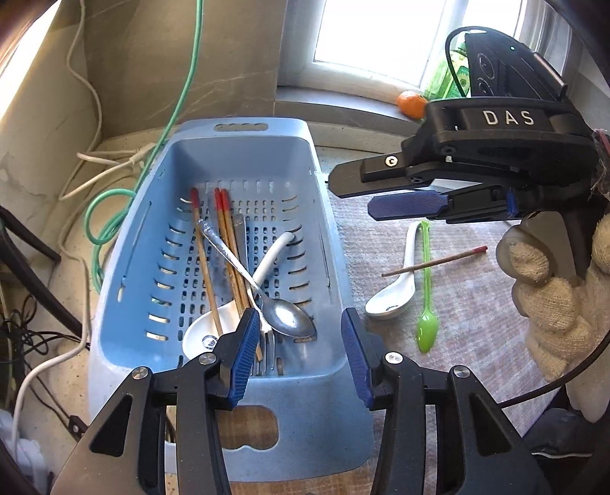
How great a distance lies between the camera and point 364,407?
0.109 metres

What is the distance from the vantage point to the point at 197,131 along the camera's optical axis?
249 mm

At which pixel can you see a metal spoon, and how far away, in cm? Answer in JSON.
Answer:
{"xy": [289, 320], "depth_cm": 18.1}

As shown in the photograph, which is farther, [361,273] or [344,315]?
[361,273]

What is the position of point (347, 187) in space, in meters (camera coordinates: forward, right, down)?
(0.113, 0.023, -0.033)

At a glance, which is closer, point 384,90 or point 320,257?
point 320,257

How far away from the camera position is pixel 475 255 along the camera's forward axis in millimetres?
263

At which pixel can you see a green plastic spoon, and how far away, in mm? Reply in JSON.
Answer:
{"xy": [426, 305], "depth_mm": 206}

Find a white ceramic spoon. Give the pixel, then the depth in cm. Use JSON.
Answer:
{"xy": [204, 334], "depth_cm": 17.0}

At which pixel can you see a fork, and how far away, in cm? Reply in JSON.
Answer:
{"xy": [269, 332], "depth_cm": 19.1}

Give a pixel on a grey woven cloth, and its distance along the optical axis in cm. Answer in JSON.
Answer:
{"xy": [477, 305], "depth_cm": 21.6}

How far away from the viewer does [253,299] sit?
0.656ft

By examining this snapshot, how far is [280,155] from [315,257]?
151 mm

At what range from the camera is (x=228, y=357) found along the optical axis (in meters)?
0.079

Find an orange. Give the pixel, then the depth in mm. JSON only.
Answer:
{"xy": [412, 104], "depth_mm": 378}

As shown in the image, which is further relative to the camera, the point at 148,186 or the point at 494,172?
the point at 148,186

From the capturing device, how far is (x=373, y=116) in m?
0.380

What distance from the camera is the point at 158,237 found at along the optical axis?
20.5 centimetres

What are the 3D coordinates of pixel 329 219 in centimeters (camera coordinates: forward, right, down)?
(18.2, 2.2, -2.6)

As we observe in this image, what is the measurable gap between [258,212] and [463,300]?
10.50 inches

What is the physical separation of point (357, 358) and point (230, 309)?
13.9 cm

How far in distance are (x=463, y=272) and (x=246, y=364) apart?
27.6cm

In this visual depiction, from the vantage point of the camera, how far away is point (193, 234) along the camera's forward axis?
0.799ft
